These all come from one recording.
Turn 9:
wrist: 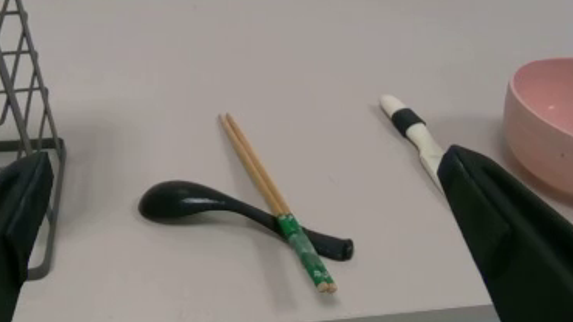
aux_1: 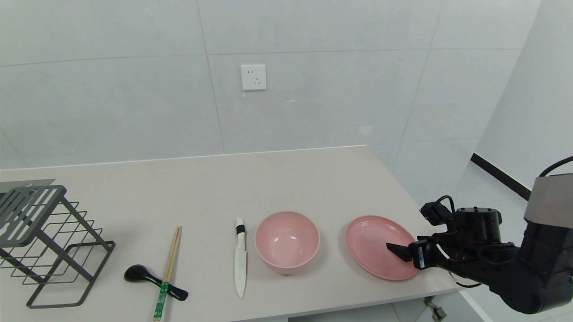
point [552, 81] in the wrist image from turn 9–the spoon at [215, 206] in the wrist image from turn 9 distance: 335 millimetres
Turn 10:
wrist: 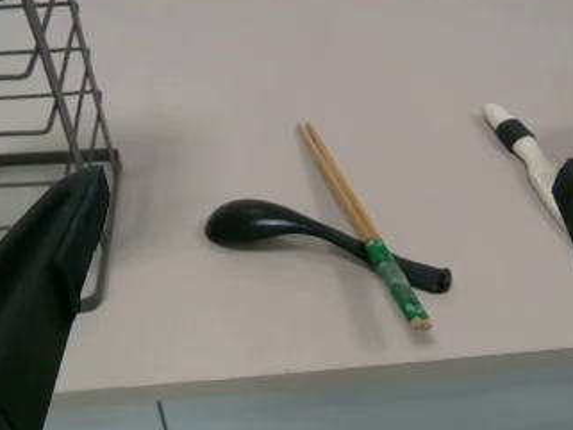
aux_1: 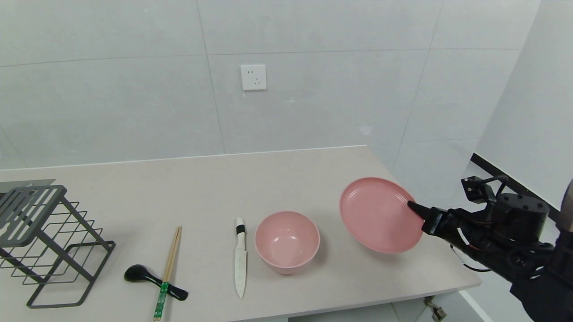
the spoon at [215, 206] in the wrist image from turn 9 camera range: 375 millimetres
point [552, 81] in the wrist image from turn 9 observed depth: 506 millimetres
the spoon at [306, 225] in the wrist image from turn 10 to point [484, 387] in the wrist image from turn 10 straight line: 157 millimetres
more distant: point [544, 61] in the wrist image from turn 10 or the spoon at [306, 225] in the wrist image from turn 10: Point [544, 61] in the wrist image from turn 10
